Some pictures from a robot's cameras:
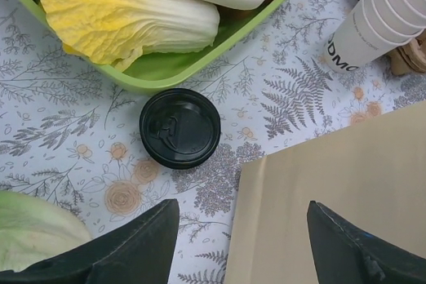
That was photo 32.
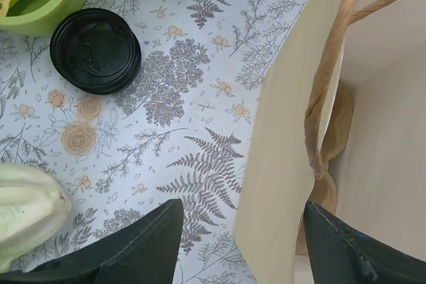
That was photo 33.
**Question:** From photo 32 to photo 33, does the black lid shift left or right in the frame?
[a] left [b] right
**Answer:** a

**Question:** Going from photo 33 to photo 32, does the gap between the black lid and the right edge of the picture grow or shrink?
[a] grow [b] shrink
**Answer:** b

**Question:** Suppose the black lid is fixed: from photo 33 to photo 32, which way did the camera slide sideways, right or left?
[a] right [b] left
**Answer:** b

